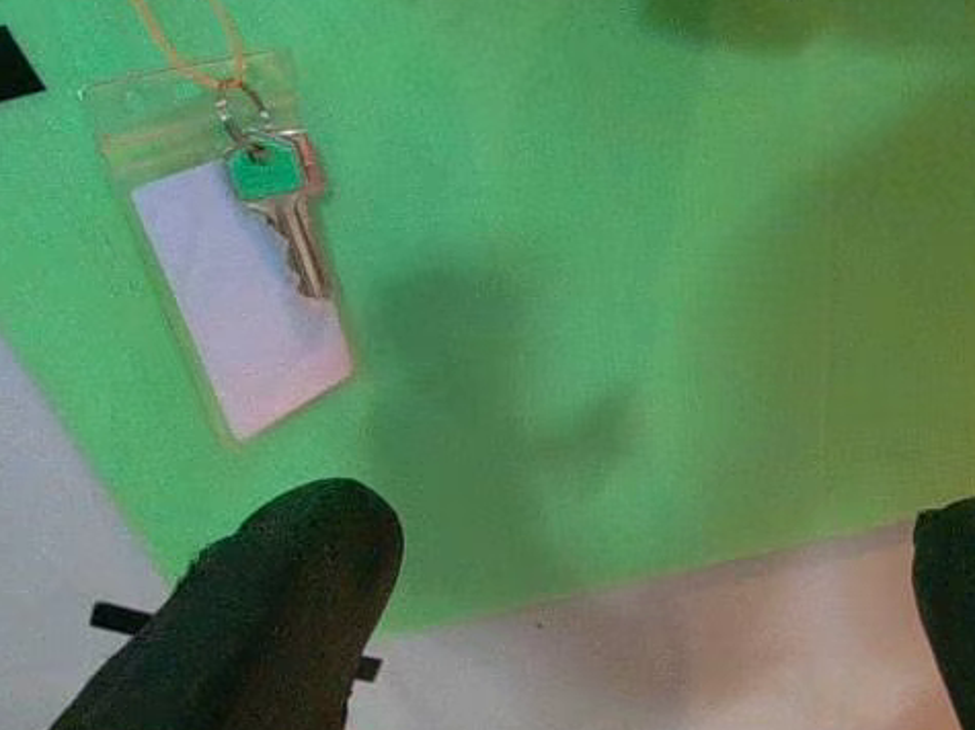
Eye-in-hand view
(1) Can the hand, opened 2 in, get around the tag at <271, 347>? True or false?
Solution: true
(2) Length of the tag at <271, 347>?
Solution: about 7.6 cm
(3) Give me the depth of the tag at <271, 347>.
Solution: about 25.2 cm
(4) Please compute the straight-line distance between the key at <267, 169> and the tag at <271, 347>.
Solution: about 5.2 cm
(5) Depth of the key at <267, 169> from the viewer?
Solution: about 23.0 cm
